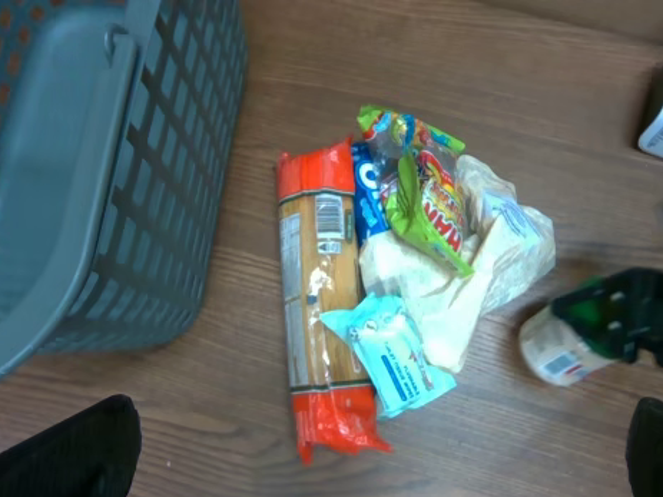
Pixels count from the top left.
### Scanning this image left to right, as in English, would you reach the dark grey lattice basket located at column 82, row 265 after or before the centre?
Before

### If a pan meant to centre the dark grey lattice basket located at column 82, row 265 went the wrong way, which edge of the view would the dark grey lattice basket located at column 82, row 265 drift toward, left or right?
Left

